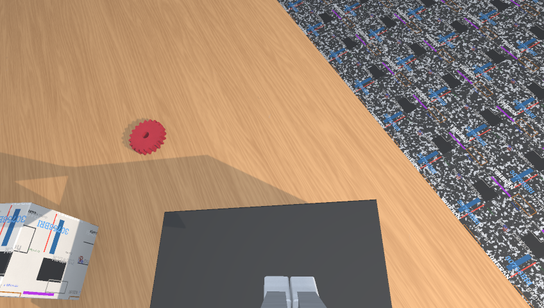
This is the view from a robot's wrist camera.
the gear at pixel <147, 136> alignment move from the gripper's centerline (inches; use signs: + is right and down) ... [-5.6, -1.6]
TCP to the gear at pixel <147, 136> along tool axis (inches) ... 8.8
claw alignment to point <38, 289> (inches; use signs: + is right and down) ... [-7.6, 2.7]
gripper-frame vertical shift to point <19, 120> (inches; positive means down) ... -2.2
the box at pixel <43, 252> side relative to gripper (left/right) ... left
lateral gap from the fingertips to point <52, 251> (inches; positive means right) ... -7.6
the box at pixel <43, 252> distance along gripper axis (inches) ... 4.7
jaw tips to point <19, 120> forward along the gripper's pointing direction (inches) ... 11.7
